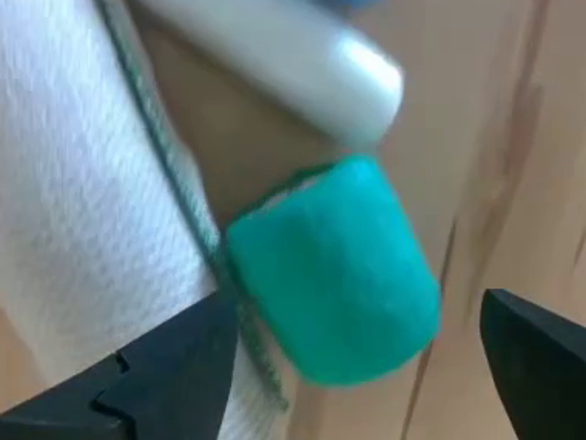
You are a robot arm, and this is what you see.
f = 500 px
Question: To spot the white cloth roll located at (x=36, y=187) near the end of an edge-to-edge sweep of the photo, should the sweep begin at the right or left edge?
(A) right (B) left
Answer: A

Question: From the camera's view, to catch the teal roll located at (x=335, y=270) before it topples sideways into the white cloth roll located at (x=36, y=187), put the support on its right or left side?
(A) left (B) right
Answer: A

